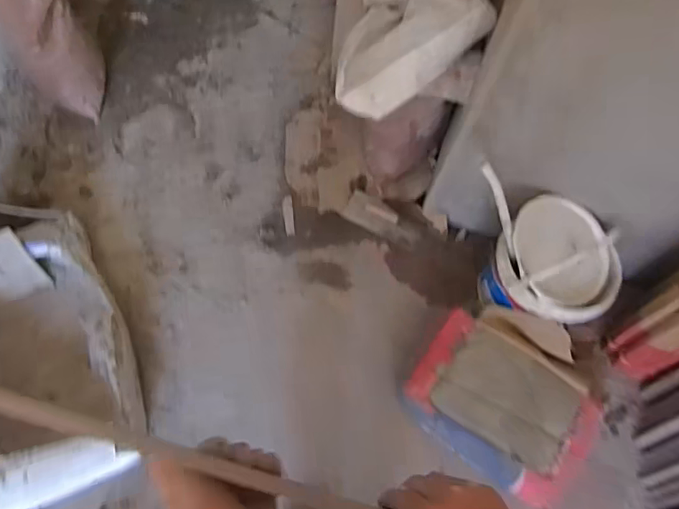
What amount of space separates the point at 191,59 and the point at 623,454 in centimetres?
159.1

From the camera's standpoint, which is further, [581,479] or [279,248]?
[279,248]

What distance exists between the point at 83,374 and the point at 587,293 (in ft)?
3.846

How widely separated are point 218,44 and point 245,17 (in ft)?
0.509

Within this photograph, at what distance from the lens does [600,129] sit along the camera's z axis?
1.093 meters

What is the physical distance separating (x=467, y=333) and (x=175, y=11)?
1.421 meters

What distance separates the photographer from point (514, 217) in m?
1.252

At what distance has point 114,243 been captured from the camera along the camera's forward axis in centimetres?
141.3

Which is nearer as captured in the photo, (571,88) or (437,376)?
(571,88)

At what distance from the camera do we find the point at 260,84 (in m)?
1.678

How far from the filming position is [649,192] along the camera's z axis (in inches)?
45.02

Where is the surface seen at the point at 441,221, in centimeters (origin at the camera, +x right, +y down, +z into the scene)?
(26.8, -10.0, 153.4)

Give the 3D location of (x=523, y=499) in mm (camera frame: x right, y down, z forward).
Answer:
(393, 531, 1325)

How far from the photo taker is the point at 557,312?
1.258 metres

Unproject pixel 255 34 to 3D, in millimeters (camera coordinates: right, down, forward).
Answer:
(-293, -757, 1760)

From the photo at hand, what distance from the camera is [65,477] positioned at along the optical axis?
116.3 centimetres

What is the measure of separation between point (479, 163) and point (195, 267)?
772mm

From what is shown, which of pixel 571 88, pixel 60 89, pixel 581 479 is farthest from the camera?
pixel 60 89

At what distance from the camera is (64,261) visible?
133.0cm

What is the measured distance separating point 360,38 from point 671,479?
116.2 centimetres

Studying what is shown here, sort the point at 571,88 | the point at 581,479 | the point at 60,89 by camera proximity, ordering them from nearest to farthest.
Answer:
the point at 571,88 → the point at 581,479 → the point at 60,89

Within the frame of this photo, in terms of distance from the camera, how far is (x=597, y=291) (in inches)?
51.51

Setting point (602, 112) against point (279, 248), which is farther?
point (279, 248)
